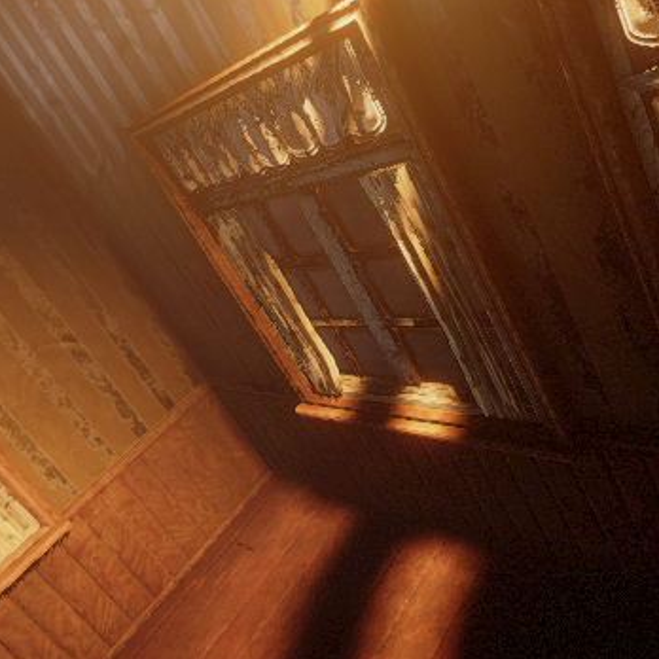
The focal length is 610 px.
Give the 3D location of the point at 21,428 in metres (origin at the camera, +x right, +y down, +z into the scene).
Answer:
(-1.64, 0.50, 3.56)

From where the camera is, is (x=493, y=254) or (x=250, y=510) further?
(x=250, y=510)

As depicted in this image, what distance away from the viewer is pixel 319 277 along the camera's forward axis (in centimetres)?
1059

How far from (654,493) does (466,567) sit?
1200 millimetres

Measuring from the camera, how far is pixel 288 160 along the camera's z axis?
212 centimetres

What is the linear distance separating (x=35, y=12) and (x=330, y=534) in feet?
10.1

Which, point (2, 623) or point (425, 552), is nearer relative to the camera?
point (425, 552)

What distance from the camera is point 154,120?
2468 millimetres

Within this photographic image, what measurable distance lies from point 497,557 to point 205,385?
7.03 ft

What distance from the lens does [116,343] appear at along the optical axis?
12.6ft

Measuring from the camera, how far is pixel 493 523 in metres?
2.93

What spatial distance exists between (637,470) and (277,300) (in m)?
1.64

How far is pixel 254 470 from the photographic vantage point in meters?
4.43

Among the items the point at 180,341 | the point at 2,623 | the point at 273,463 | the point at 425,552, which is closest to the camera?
the point at 425,552

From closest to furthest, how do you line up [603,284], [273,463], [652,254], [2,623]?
[652,254]
[603,284]
[2,623]
[273,463]

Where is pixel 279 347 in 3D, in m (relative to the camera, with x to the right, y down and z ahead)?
(-0.24, 0.07, 3.12)

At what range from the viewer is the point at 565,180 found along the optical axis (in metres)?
1.54

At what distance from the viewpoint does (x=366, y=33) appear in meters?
1.53

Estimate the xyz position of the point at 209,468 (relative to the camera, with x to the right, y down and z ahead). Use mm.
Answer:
(-762, 875, 4212)

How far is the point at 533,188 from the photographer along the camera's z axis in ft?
5.30

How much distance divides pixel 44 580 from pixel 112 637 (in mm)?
560

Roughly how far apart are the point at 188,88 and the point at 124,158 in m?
0.84

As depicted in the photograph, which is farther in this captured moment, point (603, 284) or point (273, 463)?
point (273, 463)
